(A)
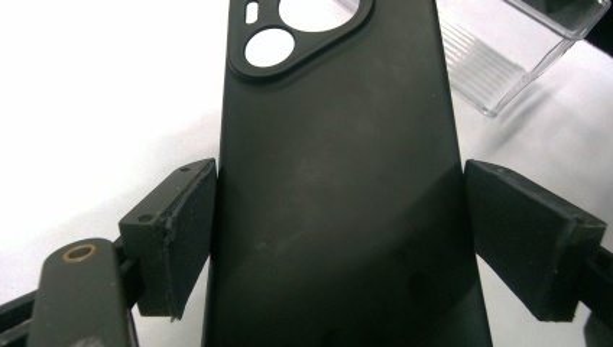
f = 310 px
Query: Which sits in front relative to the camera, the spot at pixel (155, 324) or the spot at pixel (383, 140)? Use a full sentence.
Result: Comparing how far the spot at pixel (155, 324) and the spot at pixel (383, 140) are from the camera, the nearer is the spot at pixel (383, 140).
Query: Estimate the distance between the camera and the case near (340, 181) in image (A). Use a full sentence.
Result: The camera is separated from the case near (340, 181) in image (A) by 8.5 cm.
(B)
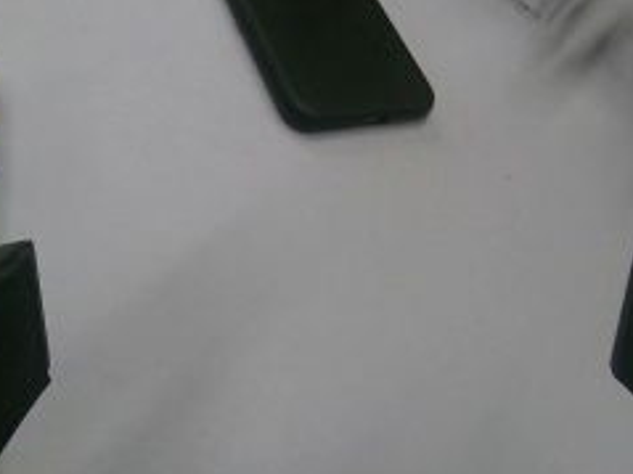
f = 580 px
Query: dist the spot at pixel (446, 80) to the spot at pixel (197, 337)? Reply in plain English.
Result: Straight-line distance, the spot at pixel (446, 80) to the spot at pixel (197, 337): 18.7 cm.
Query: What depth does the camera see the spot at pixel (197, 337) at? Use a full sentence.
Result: The spot at pixel (197, 337) sits 17.9 cm from the camera.
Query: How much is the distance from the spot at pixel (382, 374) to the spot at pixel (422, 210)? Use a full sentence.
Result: The Euclidean distance from the spot at pixel (382, 374) to the spot at pixel (422, 210) measures 7.6 cm.
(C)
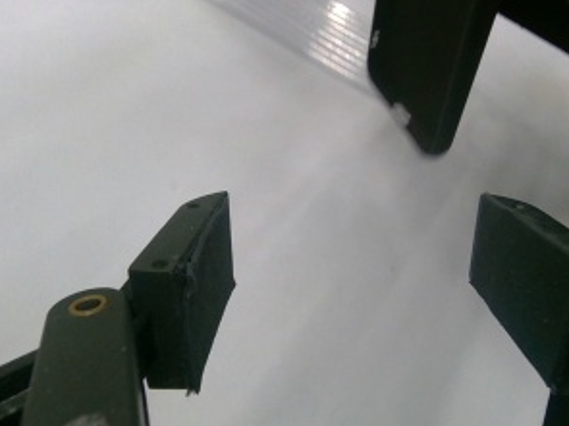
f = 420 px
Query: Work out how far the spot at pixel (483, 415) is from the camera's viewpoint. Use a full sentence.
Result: The z-distance from the camera to the spot at pixel (483, 415) is 21.7 cm.
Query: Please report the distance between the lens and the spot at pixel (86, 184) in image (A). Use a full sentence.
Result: From where the picture was taken, the spot at pixel (86, 184) in image (A) is about 15.4 cm away.
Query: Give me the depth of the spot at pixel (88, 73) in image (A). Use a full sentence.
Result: The spot at pixel (88, 73) in image (A) is at a depth of 19.0 cm.
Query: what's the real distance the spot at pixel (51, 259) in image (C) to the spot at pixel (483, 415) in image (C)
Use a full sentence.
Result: Going straight from the spot at pixel (51, 259) in image (C) to the spot at pixel (483, 415) in image (C) covers 23.9 cm.
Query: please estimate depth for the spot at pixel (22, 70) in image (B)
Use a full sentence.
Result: In camera coordinates, the spot at pixel (22, 70) in image (B) has a depth of 20.3 cm.
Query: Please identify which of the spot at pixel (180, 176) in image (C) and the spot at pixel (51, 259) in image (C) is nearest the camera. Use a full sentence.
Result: Looking at the spot at pixel (180, 176) in image (C) and the spot at pixel (51, 259) in image (C), what sits nearer the lens is the spot at pixel (51, 259) in image (C).
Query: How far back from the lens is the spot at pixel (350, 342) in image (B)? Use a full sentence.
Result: Seen from the camera, the spot at pixel (350, 342) in image (B) lies at a depth of 19.9 cm.
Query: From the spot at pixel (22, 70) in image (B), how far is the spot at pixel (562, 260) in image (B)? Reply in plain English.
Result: Straight-line distance, the spot at pixel (22, 70) in image (B) to the spot at pixel (562, 260) in image (B): 23.3 cm.
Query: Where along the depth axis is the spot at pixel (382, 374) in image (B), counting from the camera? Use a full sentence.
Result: The spot at pixel (382, 374) in image (B) appears at a camera distance of 19.8 cm.
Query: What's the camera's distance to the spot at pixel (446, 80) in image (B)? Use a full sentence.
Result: Relative to the camera, the spot at pixel (446, 80) in image (B) sits at a depth of 29.2 cm.
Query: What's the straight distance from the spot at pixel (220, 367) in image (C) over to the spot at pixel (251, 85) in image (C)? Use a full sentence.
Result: Measured in 3D, the distance from the spot at pixel (220, 367) in image (C) to the spot at pixel (251, 85) in image (C) is 19.7 cm.
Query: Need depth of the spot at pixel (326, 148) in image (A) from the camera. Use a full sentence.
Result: Measured from the camera, the spot at pixel (326, 148) in image (A) is 8.8 cm away.
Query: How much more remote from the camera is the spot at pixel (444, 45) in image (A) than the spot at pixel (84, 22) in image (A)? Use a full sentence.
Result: From the camera, the spot at pixel (444, 45) in image (A) is more distant than the spot at pixel (84, 22) in image (A) by 7.7 cm.
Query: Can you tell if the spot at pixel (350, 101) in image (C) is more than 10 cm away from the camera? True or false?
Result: true
